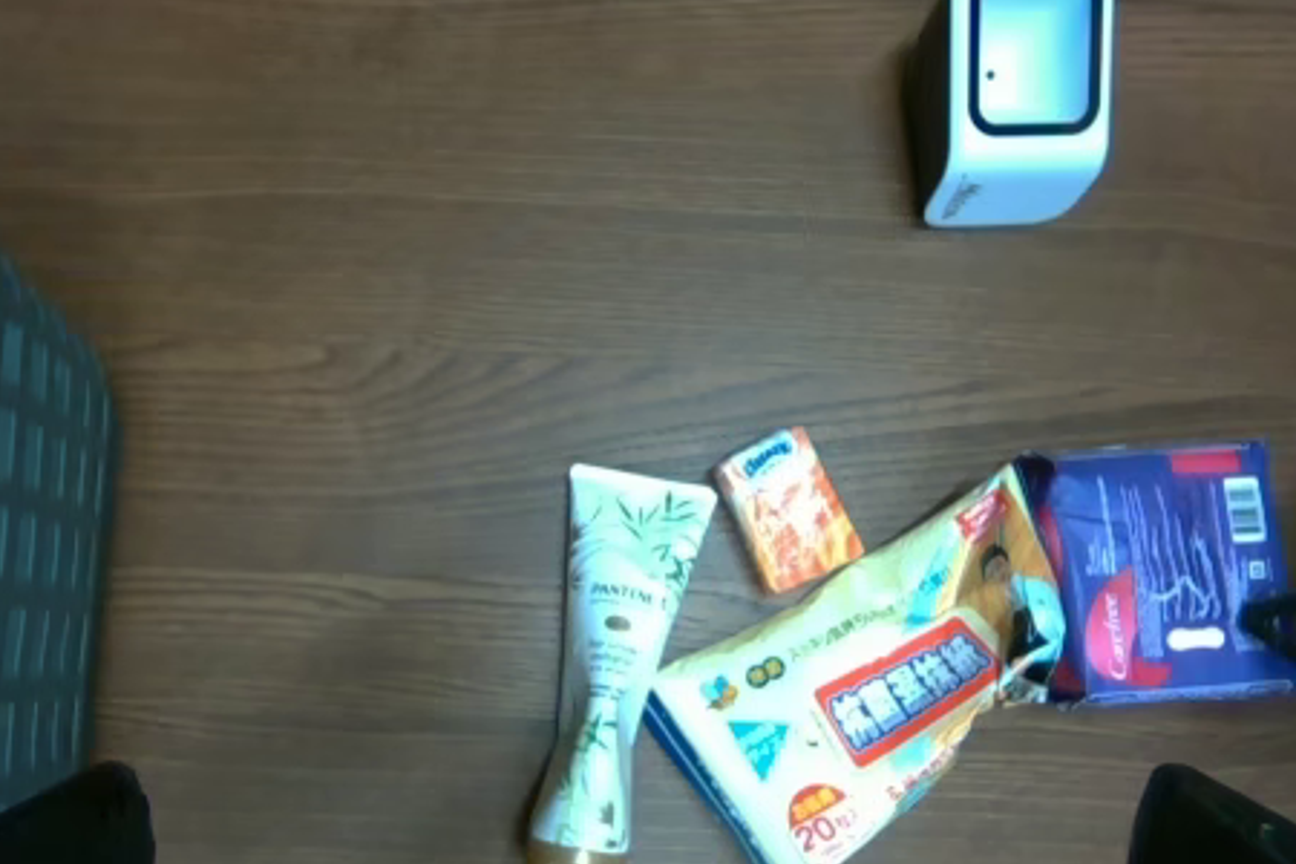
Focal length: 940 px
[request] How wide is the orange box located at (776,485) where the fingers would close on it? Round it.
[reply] The orange box located at (776,485) is approximately 5 centimeters in width.
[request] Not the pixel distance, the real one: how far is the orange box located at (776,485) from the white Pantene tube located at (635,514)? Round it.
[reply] The straight-line distance between the orange box located at (776,485) and the white Pantene tube located at (635,514) is 7 centimeters.
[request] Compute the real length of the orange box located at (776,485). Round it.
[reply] The maximum extent of the orange box located at (776,485) is roughly 7 centimeters.
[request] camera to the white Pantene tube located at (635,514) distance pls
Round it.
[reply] The distance from the camera to the white Pantene tube located at (635,514) is 48 centimeters.
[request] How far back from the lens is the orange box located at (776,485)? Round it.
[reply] The photo places the orange box located at (776,485) at a depth of 48 centimeters.
